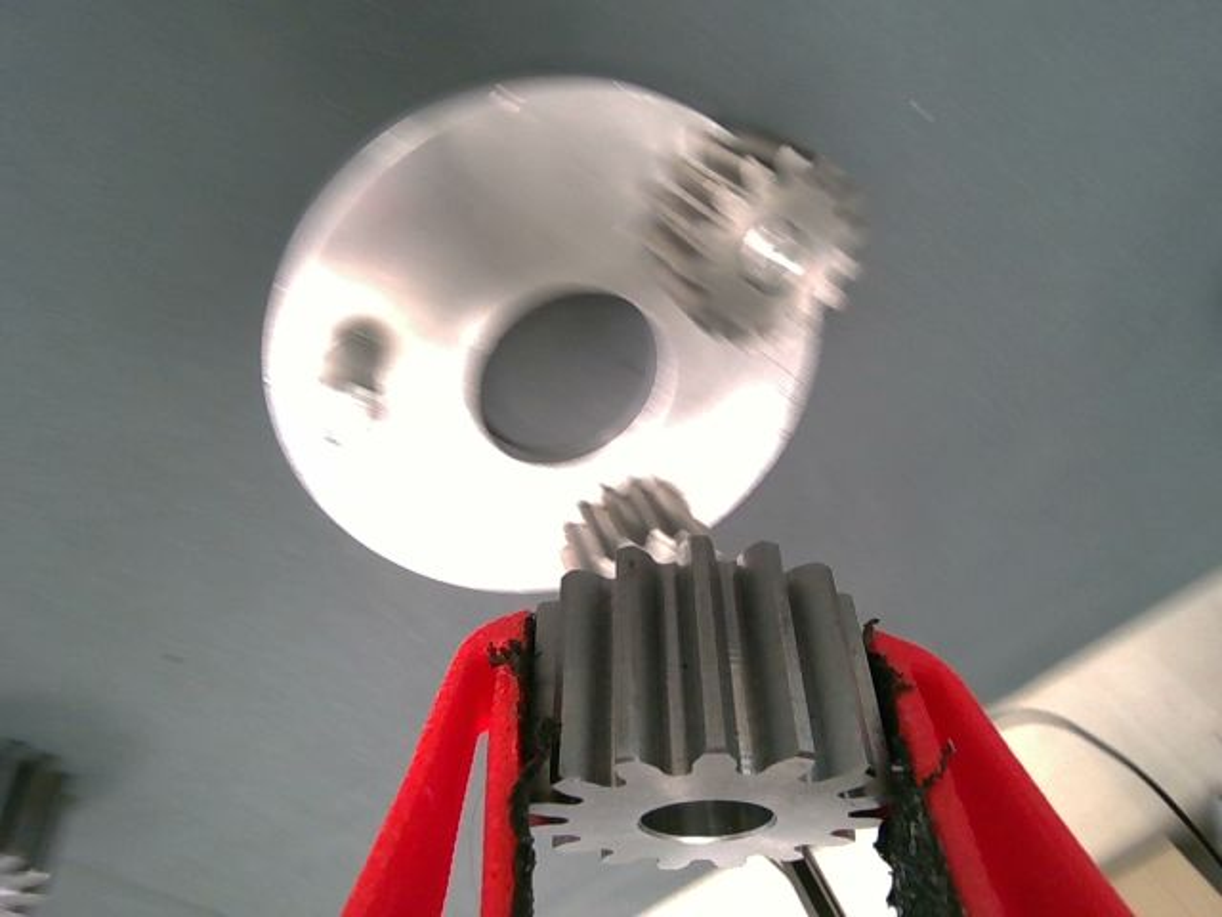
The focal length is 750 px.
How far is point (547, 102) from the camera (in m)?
0.153
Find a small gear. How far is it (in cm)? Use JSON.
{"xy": [753, 239], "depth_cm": 15.3}
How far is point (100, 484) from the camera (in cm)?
16.9
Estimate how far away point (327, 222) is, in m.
0.154
